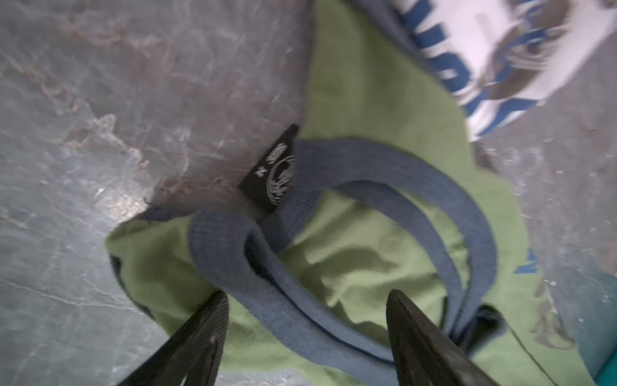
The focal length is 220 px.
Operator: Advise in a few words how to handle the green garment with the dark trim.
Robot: Grip the fabric and lift gently.
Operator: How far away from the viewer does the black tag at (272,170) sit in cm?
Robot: 10.6
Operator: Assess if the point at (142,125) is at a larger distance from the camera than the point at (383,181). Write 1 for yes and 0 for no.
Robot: 0
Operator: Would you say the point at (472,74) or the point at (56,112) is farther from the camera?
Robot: point at (472,74)
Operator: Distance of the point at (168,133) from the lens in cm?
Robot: 8.9
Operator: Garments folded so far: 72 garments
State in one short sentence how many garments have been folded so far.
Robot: So far, 72 garments have been folded.
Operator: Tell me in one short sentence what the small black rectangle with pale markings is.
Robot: It is a clothing tag.
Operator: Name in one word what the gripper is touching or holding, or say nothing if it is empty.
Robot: Fabric
